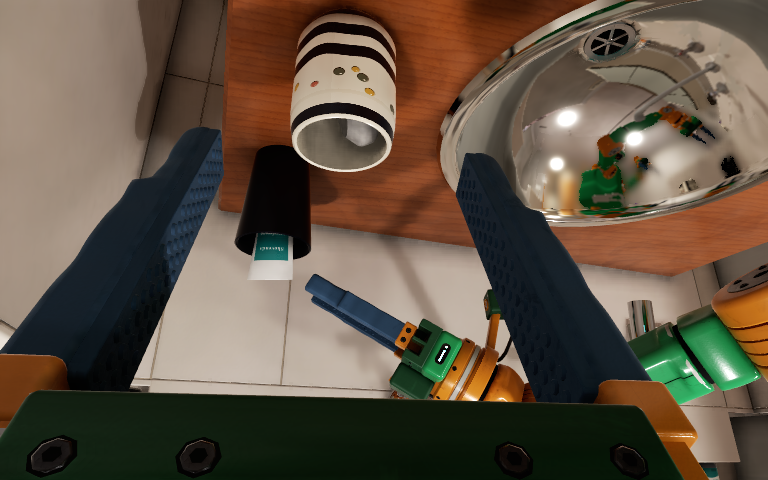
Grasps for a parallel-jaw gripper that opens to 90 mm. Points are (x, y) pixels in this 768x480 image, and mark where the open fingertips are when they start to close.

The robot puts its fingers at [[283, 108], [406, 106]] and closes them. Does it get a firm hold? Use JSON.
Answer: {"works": true}

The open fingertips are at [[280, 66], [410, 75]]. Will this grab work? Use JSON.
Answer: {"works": false, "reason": "slips"}

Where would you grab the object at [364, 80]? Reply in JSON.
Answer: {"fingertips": [[281, 106], [404, 116]]}

